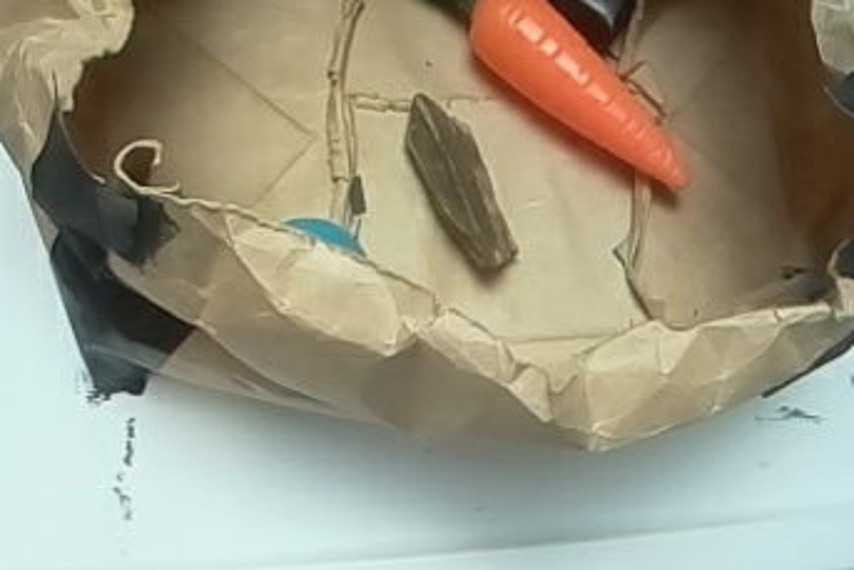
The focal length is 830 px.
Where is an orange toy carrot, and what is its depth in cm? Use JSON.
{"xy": [581, 80], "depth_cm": 28.3}
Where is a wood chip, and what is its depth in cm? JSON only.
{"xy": [456, 180], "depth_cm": 29.0}
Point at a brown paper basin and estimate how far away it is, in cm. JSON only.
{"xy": [369, 312], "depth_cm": 18.9}
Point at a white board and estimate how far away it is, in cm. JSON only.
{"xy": [441, 499], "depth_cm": 29.2}
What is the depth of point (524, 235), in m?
0.299
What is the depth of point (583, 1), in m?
0.284
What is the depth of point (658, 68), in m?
0.300
